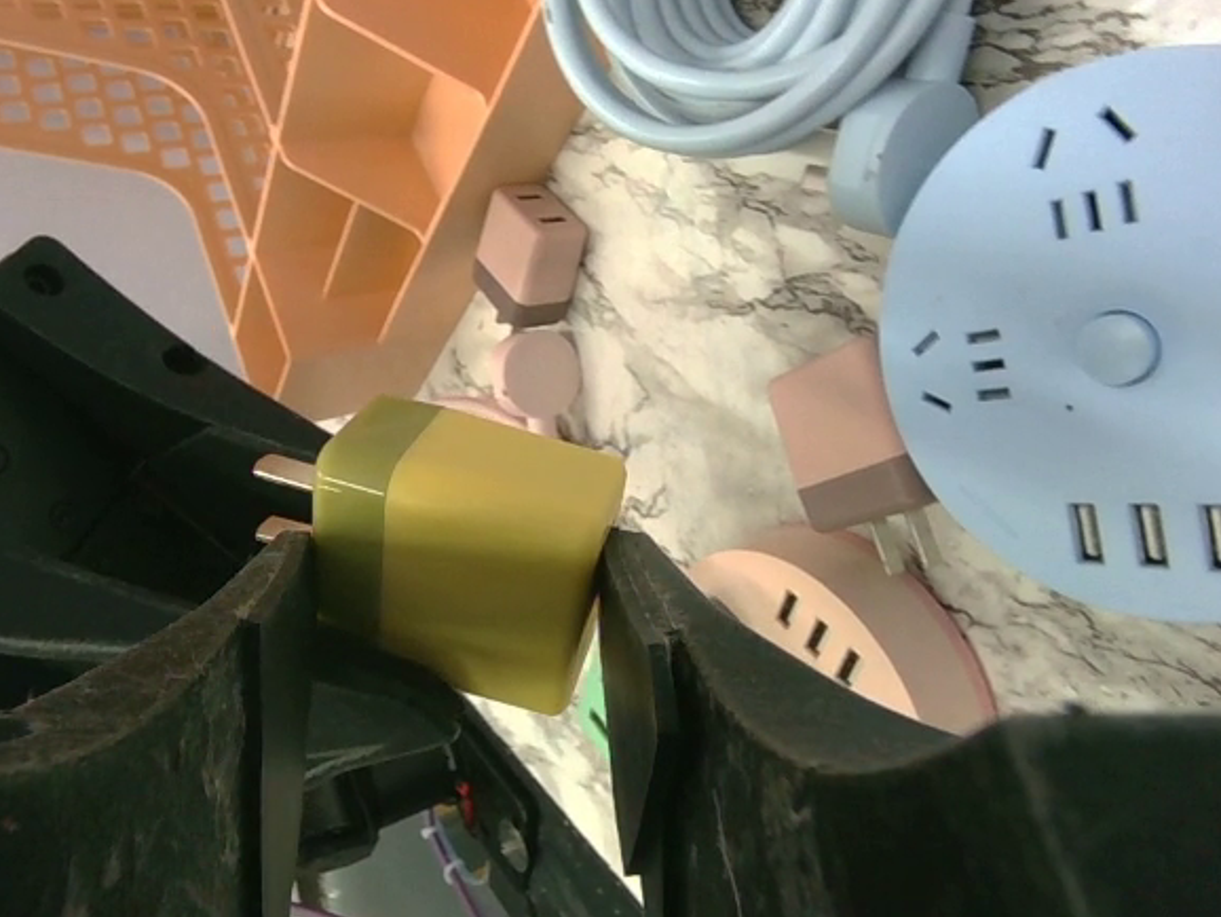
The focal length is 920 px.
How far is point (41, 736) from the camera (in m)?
0.07
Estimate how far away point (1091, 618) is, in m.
0.22
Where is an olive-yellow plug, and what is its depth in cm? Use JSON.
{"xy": [463, 550], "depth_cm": 13.4}
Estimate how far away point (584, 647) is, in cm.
14.4
